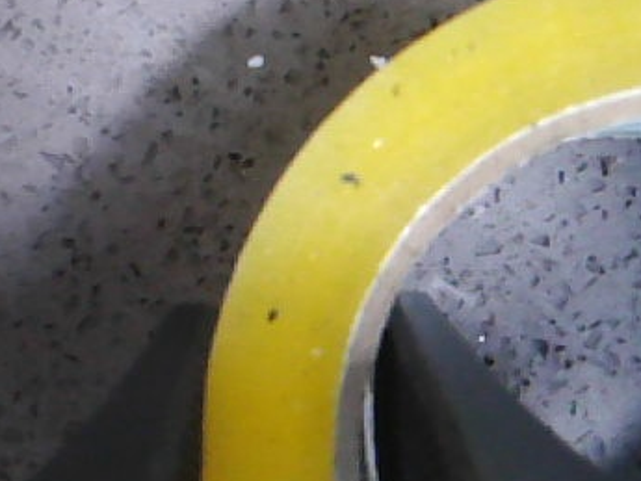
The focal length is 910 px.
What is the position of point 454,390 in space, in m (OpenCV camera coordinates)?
(0.012, 0.014, 0.085)

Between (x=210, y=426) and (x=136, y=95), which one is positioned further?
(x=136, y=95)

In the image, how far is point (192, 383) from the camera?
0.301ft

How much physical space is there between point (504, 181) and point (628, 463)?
4.5 centimetres

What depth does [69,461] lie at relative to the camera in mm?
78

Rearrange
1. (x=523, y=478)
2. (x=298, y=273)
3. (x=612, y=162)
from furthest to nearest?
(x=612, y=162) > (x=298, y=273) > (x=523, y=478)

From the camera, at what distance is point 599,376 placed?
0.461 feet

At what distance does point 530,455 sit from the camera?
0.076 metres

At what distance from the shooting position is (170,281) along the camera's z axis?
145 mm

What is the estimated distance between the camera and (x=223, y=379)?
0.095 m

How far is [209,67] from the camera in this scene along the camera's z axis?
0.142 metres

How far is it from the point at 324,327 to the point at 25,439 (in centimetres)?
7.5

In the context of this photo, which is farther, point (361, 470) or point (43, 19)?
point (43, 19)

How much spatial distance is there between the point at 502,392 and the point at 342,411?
0.017m

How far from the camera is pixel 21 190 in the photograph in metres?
0.145

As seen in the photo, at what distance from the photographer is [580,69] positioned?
3.56 inches

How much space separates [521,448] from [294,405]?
0.026m

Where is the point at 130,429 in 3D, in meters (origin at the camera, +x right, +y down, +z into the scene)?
(-0.016, 0.016, 0.082)

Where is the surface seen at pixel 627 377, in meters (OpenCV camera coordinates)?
(0.046, 0.020, 0.140)

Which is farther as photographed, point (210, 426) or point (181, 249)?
point (181, 249)

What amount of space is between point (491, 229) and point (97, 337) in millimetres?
64

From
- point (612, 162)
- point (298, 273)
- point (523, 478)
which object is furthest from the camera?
point (612, 162)

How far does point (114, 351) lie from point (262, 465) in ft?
0.188
